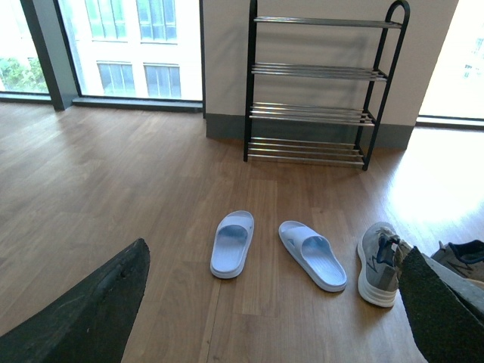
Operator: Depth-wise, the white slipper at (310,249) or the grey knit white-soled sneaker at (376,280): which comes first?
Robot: grey knit white-soled sneaker
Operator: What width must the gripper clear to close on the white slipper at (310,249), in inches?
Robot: 3.6
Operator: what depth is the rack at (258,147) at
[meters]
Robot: 1.303
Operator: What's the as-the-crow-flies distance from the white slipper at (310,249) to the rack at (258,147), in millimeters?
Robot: 630
